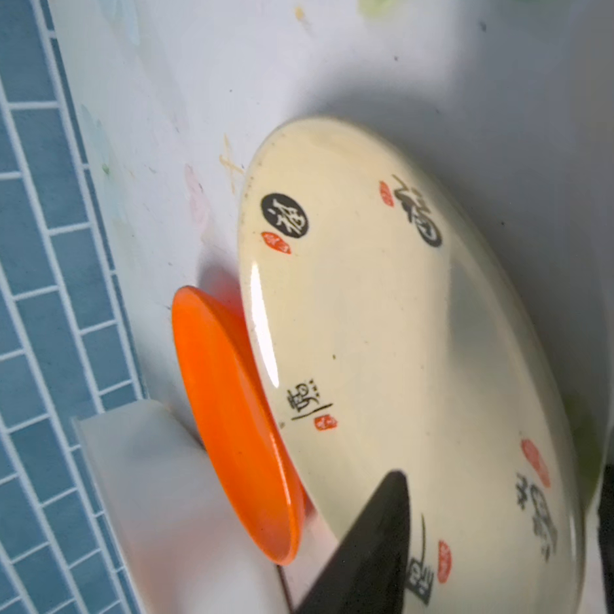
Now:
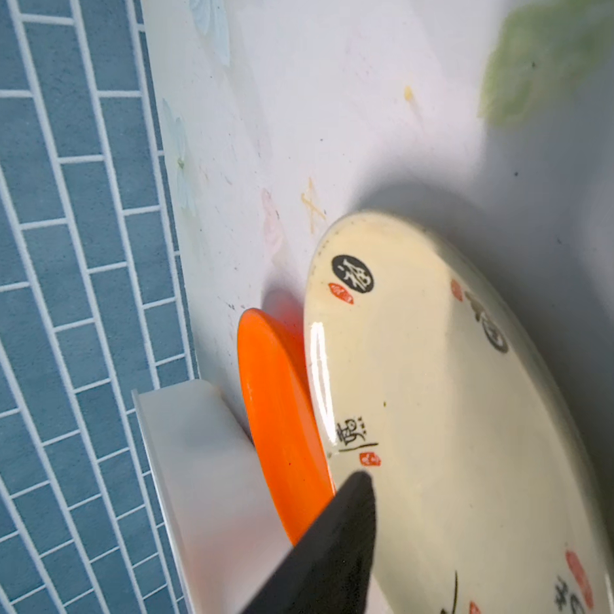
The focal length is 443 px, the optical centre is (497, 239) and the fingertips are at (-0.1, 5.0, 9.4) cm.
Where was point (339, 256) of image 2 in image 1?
[268, 197]
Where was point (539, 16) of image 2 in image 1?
out of view
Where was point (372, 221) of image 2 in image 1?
[292, 133]
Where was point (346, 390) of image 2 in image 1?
[293, 353]
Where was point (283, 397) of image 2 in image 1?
[225, 377]
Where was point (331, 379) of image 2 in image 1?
[274, 342]
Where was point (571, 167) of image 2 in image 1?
[438, 32]
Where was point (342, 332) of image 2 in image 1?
[282, 289]
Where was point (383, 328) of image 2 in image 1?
[323, 270]
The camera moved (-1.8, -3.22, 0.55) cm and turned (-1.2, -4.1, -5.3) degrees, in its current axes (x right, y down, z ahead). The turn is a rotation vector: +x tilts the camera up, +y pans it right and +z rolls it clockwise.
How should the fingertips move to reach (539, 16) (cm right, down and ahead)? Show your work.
Same point in image 1: out of view, so can't triangulate
Depth ≈ 9.4 cm
Right of the camera ≈ 0.9 cm
Down from the camera ≈ -4.4 cm
Offset = (right, down, depth) - fingertips = (0.9, -4.4, 9.4) - (-0.1, 5.0, 9.4) = (1.0, -9.4, 0.0) cm
Between the fingers? no
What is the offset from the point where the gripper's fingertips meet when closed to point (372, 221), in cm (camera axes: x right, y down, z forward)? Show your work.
Same point in image 1: (292, 133)
Lens distortion: small
Without the rotation = (292, 133) rotated by (1.2, 4.1, 5.3) degrees = (339, 110)
Shift in y = 110 - 221 = -111 px
Pixels from centre = 110 - 239 = -129 px
Depth = (focal length * move down - pixels from centre * move ahead) / shift = (443 * (-3.22) - (-129) * 0.55) / (-111) = (-1426.46 - (-70.95)) / (-111) = -1355.51 / (-111) = 12.2 cm
Right of the camera = (x - centre x) * depth / focal length = (372 - 497) * 12.2 / 443 = -3.4 cm
Down from the camera = (y - centre y) * depth / focal length = (221 - 239) * 12.2 / 443 = -0.5 cm
Offset = (right, down, depth) - fingertips = (-3.4, -0.5, 12.2) - (-0.1, 5.0, 9.4) = (-3.3, -5.5, 2.8) cm
Between the fingers? no
